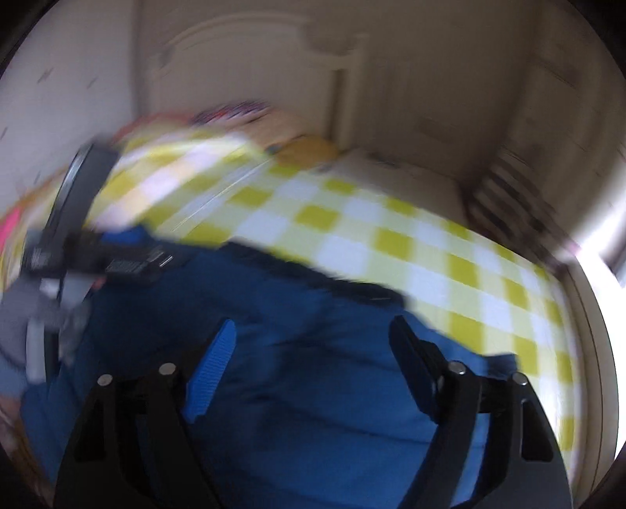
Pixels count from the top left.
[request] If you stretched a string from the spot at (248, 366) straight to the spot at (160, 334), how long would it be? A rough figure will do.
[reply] 77 millimeters.
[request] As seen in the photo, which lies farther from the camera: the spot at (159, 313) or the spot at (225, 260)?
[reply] The spot at (225, 260).
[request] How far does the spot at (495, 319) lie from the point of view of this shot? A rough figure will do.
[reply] 243 millimeters.
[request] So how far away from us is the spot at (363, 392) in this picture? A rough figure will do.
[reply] 147 millimeters.
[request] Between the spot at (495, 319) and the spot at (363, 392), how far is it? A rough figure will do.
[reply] 225 millimeters.
